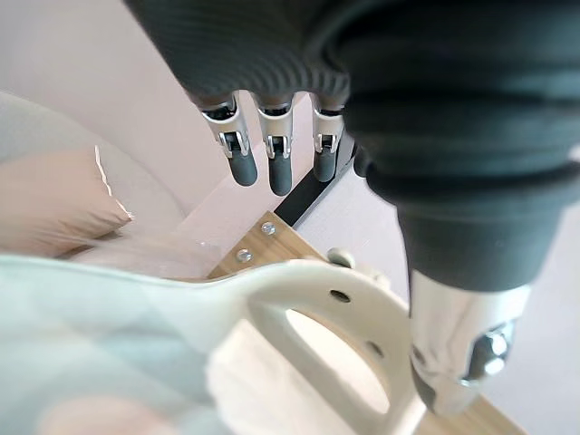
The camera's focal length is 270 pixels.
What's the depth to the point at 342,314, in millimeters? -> I'd estimate 164 millimeters.
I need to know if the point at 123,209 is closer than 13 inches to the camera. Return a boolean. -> false
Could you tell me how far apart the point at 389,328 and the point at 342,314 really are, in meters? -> About 0.029 meters.
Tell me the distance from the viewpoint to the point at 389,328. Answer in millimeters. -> It's 146 millimeters away.
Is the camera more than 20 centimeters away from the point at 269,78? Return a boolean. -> false
